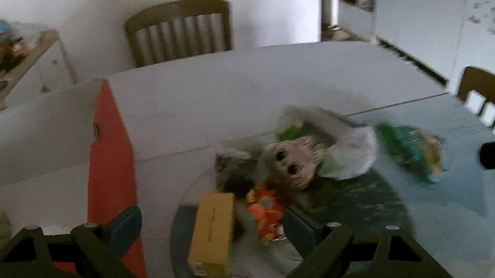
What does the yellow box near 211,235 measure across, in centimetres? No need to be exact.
3 centimetres

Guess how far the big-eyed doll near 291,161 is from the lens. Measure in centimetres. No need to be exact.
25 centimetres

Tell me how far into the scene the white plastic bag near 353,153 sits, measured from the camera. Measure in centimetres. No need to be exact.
24 centimetres

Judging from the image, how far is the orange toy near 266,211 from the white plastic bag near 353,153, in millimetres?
109 millimetres

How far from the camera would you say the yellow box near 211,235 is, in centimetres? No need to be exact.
21 centimetres

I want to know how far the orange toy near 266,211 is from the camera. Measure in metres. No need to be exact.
0.22 metres

